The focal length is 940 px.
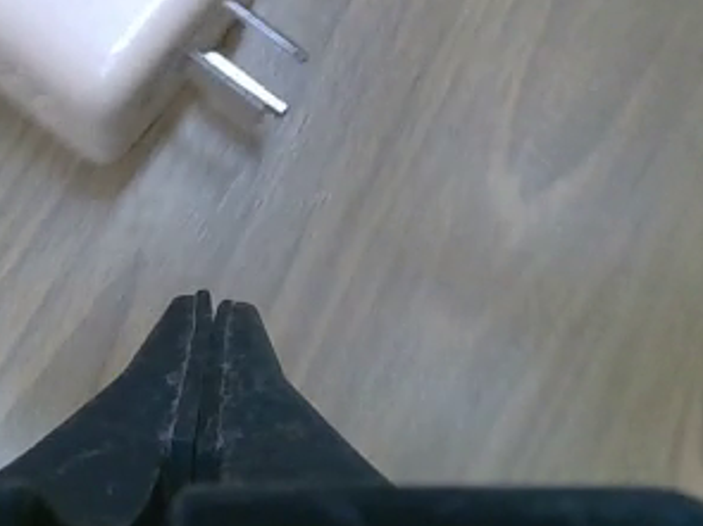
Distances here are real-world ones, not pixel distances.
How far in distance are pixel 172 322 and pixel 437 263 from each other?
9.3 cm

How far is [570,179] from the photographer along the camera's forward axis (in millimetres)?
220

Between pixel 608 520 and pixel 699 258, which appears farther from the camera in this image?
pixel 699 258

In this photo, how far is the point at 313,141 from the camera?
0.674ft

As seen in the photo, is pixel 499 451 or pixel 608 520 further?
pixel 499 451

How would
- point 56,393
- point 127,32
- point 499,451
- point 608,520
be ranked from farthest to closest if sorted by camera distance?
point 499,451
point 56,393
point 127,32
point 608,520

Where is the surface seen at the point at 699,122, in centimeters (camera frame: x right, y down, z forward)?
(8.2, -3.4, 23.0)

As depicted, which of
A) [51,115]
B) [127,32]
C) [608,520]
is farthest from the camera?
[51,115]

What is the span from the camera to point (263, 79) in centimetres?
20.4

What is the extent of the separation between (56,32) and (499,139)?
0.367 feet

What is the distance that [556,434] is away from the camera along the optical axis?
8.45 inches

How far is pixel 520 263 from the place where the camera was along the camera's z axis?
21.6 cm

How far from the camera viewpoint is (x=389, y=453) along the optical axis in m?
0.205

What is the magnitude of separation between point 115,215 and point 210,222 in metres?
0.020

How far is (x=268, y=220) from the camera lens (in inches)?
7.93

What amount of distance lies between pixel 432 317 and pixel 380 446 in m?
0.030

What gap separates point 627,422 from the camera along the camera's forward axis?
0.220 m

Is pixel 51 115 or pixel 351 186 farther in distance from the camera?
pixel 351 186

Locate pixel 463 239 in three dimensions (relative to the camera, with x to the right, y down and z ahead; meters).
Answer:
(0.024, -0.006, 0.213)

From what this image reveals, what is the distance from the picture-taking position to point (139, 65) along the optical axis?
0.463 feet

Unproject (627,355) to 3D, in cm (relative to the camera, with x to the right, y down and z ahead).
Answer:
(6.2, 2.1, 22.1)

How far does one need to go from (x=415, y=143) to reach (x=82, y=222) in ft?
0.248

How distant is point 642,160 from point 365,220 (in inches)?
2.71
